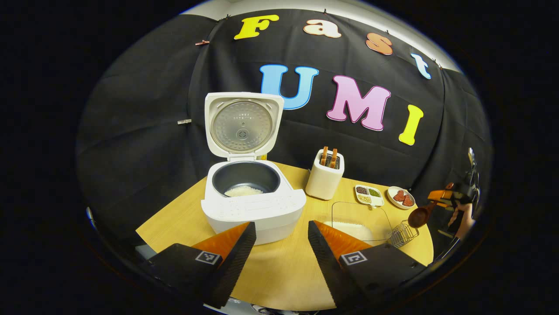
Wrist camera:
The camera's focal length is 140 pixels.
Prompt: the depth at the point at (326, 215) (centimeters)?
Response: ~46.6 cm

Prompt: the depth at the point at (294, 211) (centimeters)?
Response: ~25.2 cm

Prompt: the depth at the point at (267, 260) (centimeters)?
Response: ~28.1 cm

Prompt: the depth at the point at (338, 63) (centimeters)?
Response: ~52.3 cm

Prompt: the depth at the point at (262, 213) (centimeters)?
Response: ~23.7 cm

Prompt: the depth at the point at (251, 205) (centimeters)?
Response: ~24.8 cm

